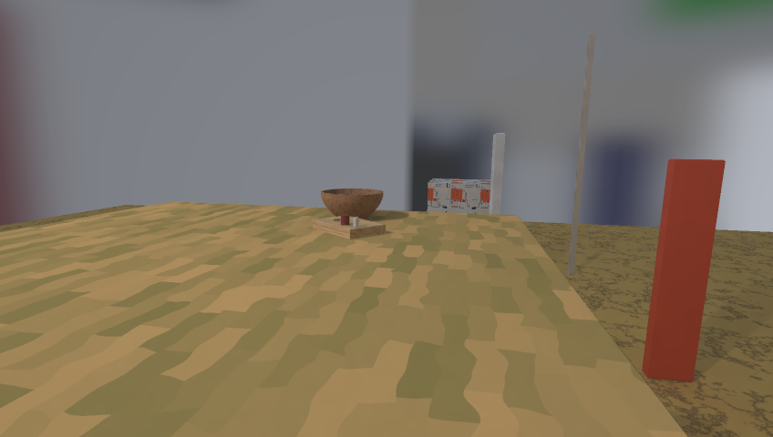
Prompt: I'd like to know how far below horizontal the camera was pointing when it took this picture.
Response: ~10°.

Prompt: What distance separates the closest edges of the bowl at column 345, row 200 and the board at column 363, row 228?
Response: ~1.3 cm.

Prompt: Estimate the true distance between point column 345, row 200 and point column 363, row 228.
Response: ~9.6 cm.

